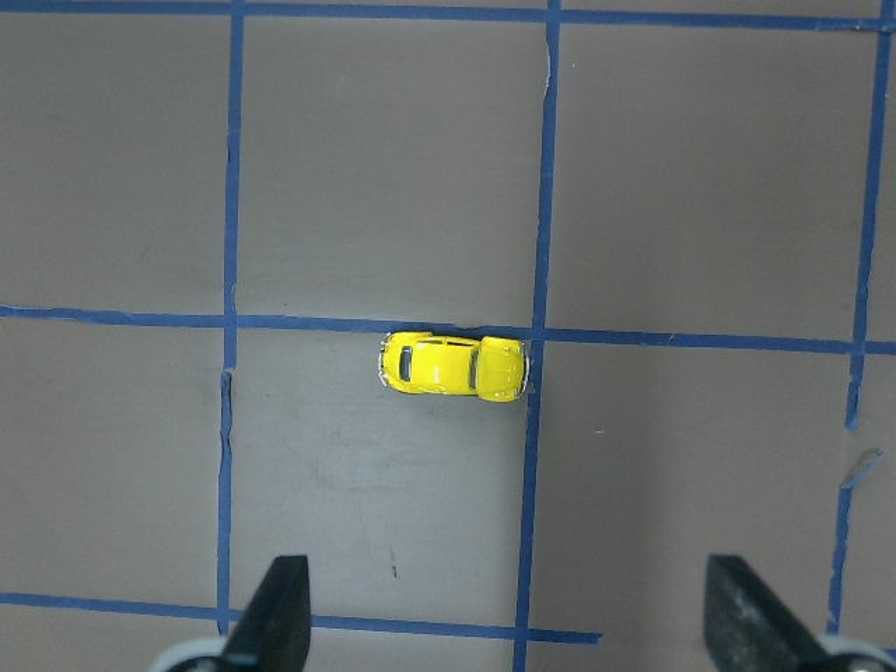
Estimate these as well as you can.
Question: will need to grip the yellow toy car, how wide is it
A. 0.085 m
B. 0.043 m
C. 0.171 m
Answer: B

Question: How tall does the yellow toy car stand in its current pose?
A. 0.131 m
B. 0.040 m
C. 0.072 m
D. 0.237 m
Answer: B

